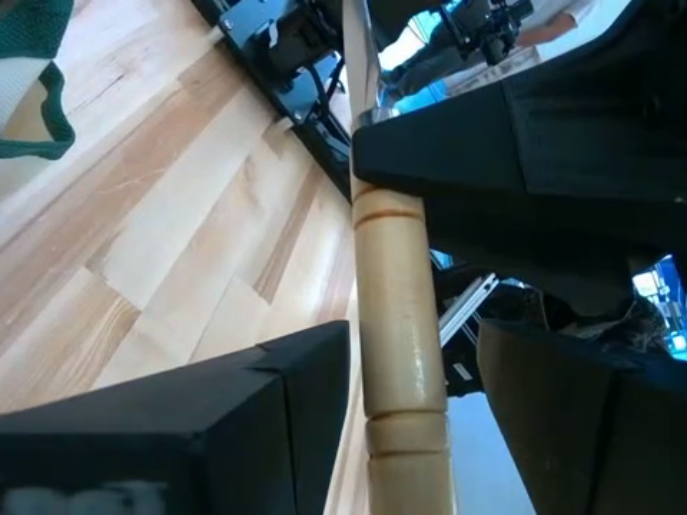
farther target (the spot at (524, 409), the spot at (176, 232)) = spot at (176, 232)
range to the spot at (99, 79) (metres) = 0.336
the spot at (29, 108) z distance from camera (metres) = 0.163
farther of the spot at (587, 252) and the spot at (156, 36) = spot at (156, 36)
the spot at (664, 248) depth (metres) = 0.096
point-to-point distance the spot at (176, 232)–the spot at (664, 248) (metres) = 0.312
